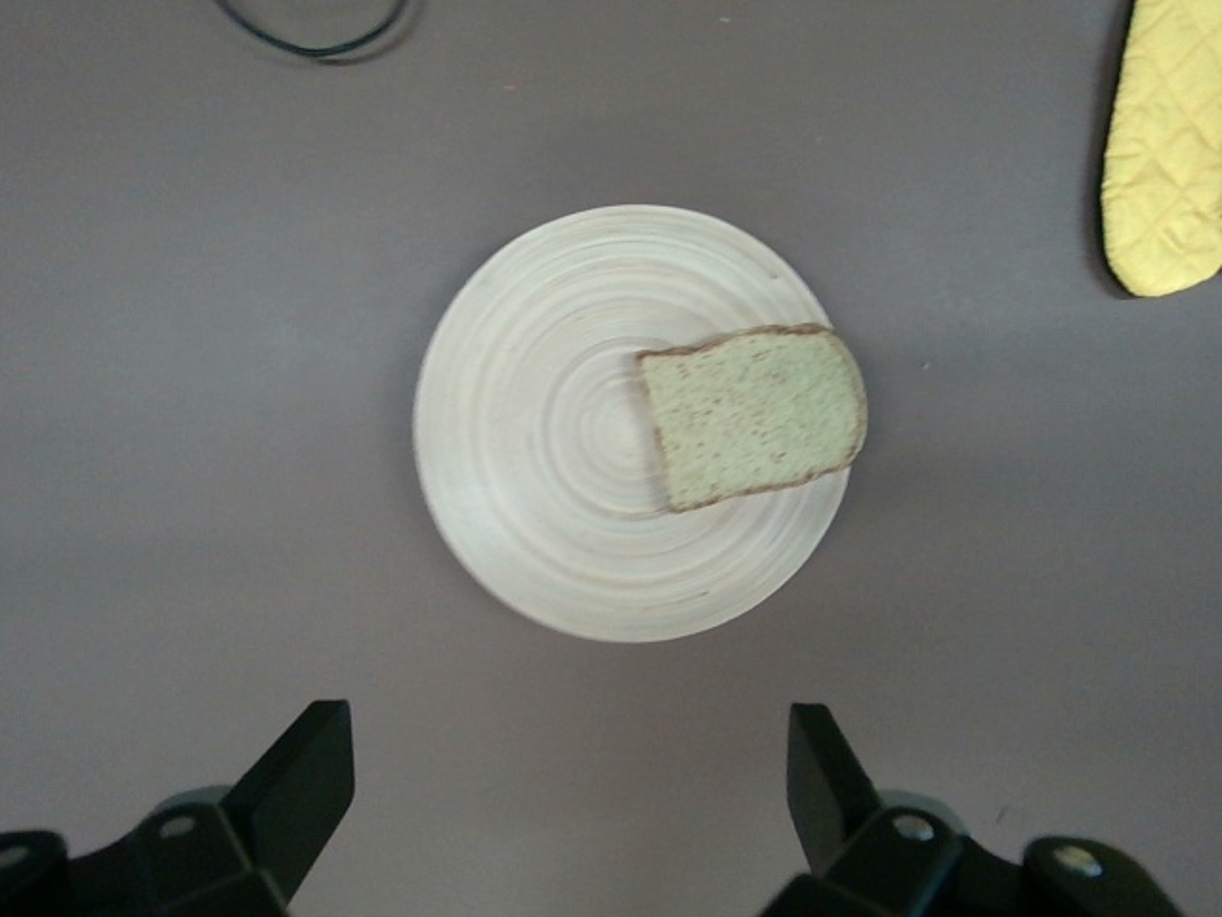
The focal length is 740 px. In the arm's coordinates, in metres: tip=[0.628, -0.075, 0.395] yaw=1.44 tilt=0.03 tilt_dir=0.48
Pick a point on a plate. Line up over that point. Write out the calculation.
Plate: at (537, 453)
Spot straight below the gripper: (594, 492)
Offset right in the picture ≈ -0.040 m
Offset up in the picture ≈ 0.030 m
Picture right, in the arm's axes = (cos(yaw), sin(yaw)) = (cos(1.44), sin(1.44)) = (0.130, 0.991)
Picture up, in the arm's axes = (-sin(yaw), cos(yaw)) = (-0.991, 0.130)
Move = offset right · picture right + offset up · picture up = -0.040 · (0.130, 0.991) + 0.030 · (-0.991, 0.130) = (-0.035, -0.036) m
New position = tip + move = (0.628, -0.075) + (-0.035, -0.036) = (0.593, -0.111) m
Length of the move = √((-0.035)² + (-0.036)²) = 0.050 m
Lined up before moving (within 0.02 m)? 0.050 ≥ 0.02, so no
